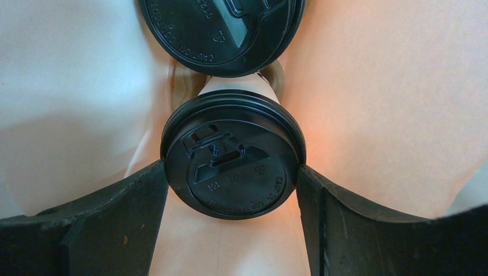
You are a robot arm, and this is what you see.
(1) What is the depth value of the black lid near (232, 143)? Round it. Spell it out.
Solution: Thirteen centimetres.
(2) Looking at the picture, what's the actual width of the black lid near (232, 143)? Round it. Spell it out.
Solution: Eight centimetres.
